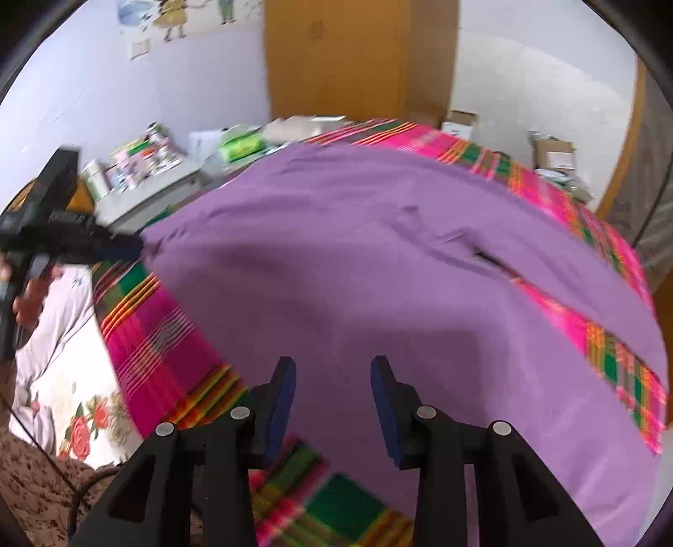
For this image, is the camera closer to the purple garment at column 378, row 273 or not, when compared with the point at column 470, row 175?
Yes.
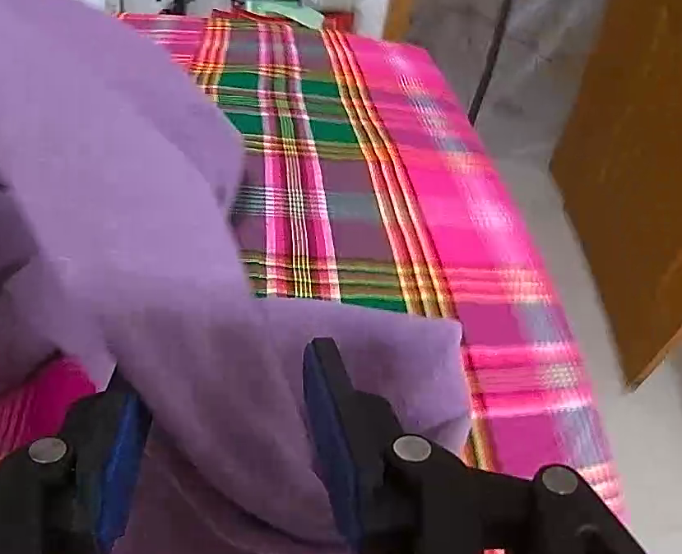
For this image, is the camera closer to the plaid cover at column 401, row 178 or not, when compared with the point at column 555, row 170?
Yes.
